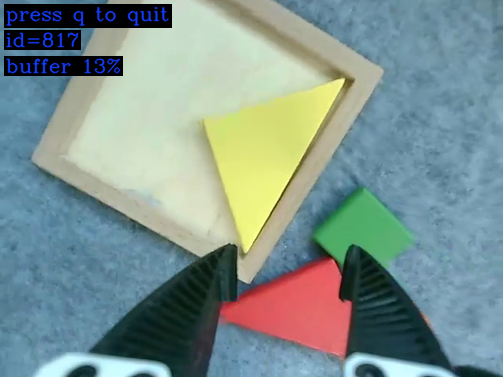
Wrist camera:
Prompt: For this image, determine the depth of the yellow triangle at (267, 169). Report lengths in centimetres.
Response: 16.7 centimetres, roughly.

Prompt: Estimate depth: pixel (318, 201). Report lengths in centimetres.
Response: Looks like 18.0 centimetres.

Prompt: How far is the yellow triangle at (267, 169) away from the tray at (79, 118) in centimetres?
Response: It's about 9.1 centimetres.

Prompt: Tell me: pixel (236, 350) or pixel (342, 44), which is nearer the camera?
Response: Pixel (342, 44) sits closer.

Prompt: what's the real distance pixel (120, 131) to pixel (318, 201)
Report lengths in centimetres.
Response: The distance is about 10.3 centimetres.

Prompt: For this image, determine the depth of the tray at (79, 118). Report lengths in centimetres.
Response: Its depth is about 16.6 centimetres.

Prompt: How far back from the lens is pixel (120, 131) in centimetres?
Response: 17.2 centimetres.

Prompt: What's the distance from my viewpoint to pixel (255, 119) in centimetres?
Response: Roughly 16.5 centimetres.

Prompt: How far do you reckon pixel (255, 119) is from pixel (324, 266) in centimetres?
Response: It's about 7.9 centimetres.

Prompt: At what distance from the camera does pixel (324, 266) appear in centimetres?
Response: It's about 17.6 centimetres away.

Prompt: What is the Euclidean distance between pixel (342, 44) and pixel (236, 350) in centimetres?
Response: roughly 16.4 centimetres

